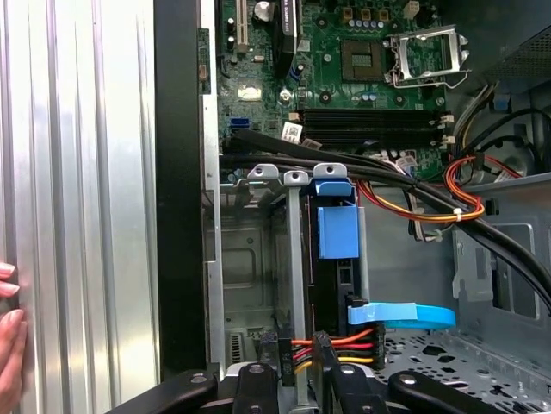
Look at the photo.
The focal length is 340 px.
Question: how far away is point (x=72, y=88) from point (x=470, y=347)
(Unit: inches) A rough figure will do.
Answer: Roughly 16 in

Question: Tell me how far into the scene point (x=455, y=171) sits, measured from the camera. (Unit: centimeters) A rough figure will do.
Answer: Roughly 31 cm

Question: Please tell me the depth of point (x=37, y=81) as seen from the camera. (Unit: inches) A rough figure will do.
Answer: Roughly 12 in

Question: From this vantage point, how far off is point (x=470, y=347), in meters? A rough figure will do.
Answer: Roughly 0.28 m

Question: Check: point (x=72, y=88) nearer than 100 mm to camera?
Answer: Nope

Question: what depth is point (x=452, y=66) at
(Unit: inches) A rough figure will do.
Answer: Roughly 13 in

